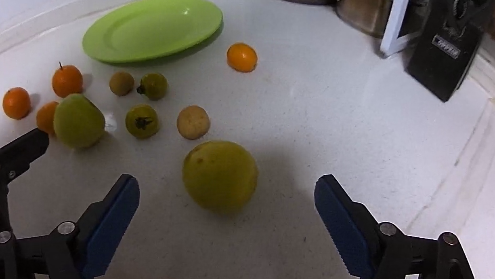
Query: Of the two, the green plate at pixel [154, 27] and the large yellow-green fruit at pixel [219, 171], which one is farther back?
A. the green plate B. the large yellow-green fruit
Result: A. the green plate
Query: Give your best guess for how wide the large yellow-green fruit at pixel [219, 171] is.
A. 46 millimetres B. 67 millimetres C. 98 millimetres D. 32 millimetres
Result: A. 46 millimetres
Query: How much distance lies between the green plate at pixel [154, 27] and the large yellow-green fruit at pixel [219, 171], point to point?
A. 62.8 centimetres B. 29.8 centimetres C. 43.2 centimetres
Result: B. 29.8 centimetres
